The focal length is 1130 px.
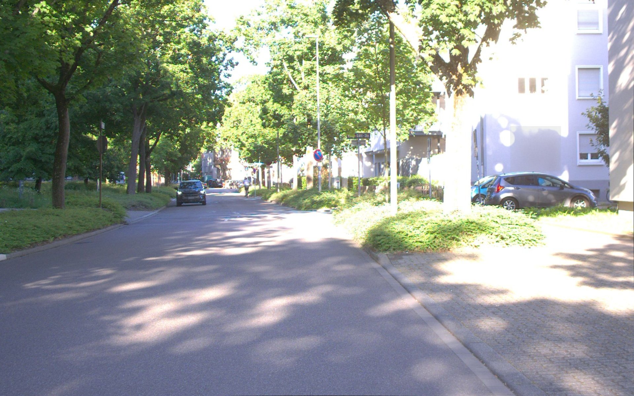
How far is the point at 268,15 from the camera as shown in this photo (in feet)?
223

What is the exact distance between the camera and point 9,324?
11.5 meters

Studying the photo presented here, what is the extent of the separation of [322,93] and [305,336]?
160 feet

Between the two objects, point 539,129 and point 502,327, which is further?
point 539,129

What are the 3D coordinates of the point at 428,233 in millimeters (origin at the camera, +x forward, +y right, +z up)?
(20239, 2040, -700)

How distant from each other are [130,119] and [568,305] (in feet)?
193

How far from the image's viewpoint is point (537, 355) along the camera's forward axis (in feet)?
30.5

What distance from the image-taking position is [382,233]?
21.7 m

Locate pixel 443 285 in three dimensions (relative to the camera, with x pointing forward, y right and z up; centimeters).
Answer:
(1511, 171, -121)

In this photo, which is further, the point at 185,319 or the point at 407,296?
the point at 407,296

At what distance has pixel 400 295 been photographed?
14.1 meters

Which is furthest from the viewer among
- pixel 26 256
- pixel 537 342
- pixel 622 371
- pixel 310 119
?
pixel 310 119

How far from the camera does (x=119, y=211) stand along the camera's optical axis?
3629 centimetres

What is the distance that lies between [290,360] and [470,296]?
4974 mm

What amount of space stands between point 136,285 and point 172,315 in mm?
3188

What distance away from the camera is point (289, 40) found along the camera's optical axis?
225ft

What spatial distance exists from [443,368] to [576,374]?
105 centimetres

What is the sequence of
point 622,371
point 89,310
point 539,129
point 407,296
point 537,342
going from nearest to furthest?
point 622,371 < point 537,342 < point 89,310 < point 407,296 < point 539,129

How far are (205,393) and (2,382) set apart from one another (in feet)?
5.10

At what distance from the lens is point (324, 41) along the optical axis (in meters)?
66.9

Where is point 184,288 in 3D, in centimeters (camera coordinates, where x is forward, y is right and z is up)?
(1458, -169, -122)

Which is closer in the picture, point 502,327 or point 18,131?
point 502,327

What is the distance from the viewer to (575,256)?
725 inches
